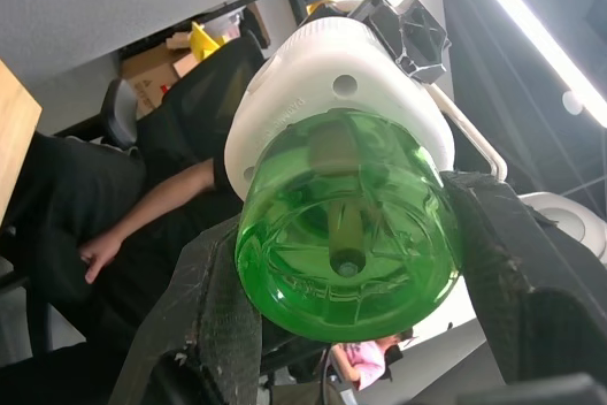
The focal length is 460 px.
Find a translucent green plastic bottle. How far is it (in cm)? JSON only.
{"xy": [347, 245], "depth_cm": 8.3}
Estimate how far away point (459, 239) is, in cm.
8.2
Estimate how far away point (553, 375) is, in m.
0.066
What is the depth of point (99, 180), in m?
0.892
